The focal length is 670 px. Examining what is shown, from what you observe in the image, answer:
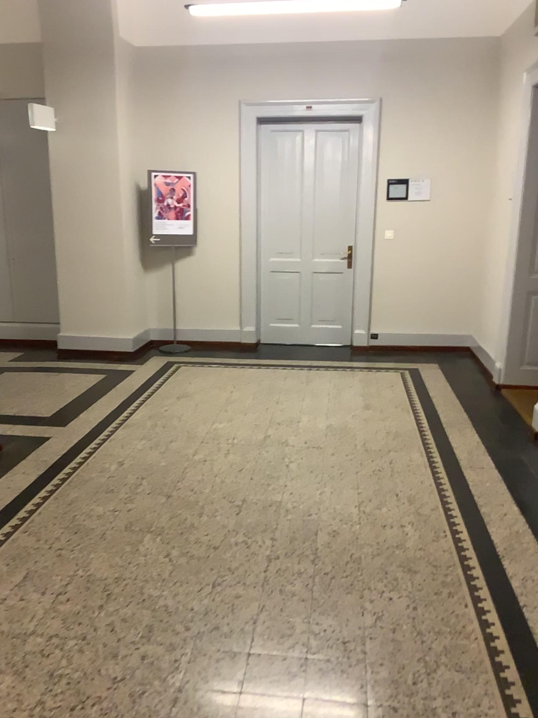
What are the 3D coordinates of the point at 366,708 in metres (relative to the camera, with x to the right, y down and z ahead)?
(0.30, 1.08, 2.08)

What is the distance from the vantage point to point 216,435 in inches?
175

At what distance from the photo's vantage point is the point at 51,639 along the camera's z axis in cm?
239

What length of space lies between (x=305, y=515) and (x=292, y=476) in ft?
1.55

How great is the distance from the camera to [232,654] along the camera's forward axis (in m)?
2.32

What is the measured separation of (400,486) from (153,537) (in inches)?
54.8

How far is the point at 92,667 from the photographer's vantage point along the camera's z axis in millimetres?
2246

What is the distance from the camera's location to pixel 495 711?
2073mm

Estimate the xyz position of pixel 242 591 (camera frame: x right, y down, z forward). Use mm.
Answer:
(-108, 934, 2695)

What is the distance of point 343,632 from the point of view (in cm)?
244

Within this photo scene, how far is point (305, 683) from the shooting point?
2185mm

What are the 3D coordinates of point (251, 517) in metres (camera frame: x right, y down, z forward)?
(-0.09, 0.79, 3.32)

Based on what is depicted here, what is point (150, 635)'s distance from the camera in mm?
2414

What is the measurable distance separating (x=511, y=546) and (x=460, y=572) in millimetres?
348

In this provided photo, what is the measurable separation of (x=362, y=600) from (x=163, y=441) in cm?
202

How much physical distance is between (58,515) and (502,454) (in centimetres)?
261

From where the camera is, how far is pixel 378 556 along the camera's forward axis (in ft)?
9.75
